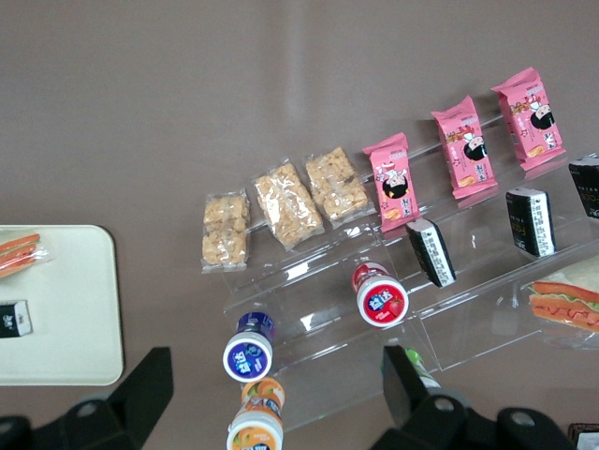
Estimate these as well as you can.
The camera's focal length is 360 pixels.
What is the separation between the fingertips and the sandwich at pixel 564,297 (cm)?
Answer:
35.4 centimetres.
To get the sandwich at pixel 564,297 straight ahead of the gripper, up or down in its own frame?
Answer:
Down.
